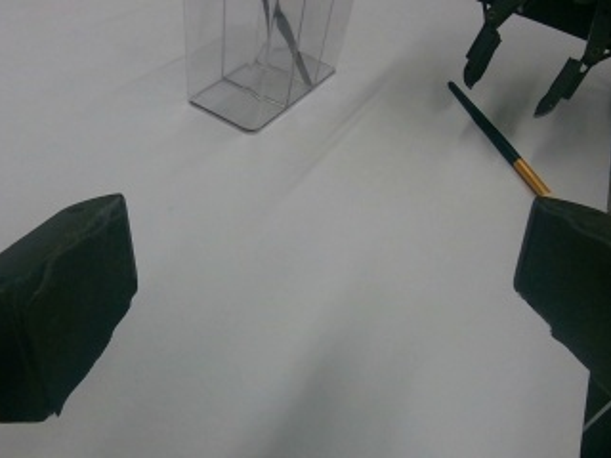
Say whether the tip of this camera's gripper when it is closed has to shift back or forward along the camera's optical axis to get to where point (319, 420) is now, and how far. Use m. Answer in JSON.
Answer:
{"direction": "forward", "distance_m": 0.055}

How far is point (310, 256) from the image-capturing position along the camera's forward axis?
0.725ft

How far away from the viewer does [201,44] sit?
0.255 metres

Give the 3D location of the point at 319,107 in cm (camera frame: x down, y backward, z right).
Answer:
(-9.2, -31.4, 1.1)

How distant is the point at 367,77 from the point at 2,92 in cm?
27.1

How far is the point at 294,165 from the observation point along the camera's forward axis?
26.7 centimetres

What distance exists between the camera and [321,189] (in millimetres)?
256

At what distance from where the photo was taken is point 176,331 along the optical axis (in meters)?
0.181

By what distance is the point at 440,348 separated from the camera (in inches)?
7.80

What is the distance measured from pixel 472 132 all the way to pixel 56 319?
32.5 centimetres

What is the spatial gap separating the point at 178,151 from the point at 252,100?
0.058 meters

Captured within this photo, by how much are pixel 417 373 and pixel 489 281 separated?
76 mm

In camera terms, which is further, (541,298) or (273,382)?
(273,382)

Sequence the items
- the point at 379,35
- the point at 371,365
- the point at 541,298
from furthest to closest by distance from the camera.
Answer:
the point at 379,35
the point at 371,365
the point at 541,298

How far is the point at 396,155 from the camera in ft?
0.955

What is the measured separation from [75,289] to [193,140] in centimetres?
21.1

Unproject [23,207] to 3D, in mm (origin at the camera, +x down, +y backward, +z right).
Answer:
(-11, -210, -146)

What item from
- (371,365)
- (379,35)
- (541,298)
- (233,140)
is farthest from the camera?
(379,35)

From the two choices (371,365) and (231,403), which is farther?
(371,365)

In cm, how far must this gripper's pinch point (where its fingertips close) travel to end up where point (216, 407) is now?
9.6

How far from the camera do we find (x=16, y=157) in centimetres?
23.1

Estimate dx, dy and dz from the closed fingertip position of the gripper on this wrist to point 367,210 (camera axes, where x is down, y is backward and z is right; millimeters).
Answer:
(-13, -139, 30)

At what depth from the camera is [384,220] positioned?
0.248 metres

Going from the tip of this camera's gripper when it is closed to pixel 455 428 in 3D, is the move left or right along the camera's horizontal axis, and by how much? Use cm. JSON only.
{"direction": "right", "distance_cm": 5.5}

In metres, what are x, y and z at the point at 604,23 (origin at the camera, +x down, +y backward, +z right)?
(-0.127, -0.259, 0.185)

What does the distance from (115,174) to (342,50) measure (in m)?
0.244

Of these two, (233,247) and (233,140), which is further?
(233,140)
